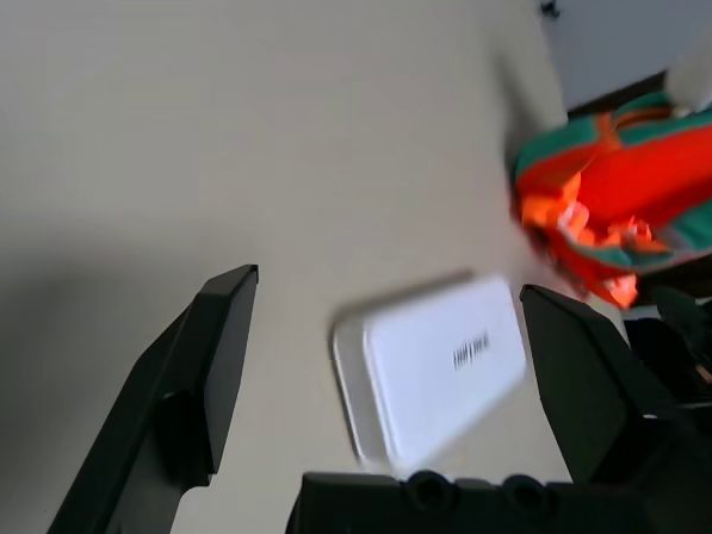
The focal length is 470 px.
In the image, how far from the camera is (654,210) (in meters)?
0.495

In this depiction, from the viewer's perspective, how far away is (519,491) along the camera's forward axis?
0.063 meters

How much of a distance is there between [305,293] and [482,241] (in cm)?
24.7

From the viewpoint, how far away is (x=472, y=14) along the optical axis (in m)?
0.599

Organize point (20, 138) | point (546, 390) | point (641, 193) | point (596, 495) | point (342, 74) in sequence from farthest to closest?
point (641, 193) > point (342, 74) > point (20, 138) > point (546, 390) > point (596, 495)

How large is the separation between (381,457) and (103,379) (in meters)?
0.145

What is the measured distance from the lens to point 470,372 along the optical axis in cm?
31.6

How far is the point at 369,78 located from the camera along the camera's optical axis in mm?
363

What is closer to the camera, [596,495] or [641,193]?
[596,495]

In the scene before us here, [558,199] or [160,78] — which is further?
[558,199]

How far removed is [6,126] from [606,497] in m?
0.201

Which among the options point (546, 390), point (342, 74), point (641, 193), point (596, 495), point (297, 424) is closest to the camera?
point (596, 495)

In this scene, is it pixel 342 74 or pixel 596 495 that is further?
pixel 342 74

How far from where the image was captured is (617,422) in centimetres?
8.1

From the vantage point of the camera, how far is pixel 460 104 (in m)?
0.499

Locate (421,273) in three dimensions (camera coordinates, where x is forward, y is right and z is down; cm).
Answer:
(35.8, 5.0, 0.5)

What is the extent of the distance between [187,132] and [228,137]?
0.024m

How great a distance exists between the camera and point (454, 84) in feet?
1.643

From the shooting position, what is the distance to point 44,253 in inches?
6.35

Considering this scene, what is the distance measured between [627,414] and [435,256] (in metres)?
0.305

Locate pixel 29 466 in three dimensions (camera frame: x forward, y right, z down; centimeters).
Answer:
(14.4, -10.2, 6.2)

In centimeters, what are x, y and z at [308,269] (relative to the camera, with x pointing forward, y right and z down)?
(26.8, -2.7, 0.2)

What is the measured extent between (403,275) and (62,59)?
0.769ft
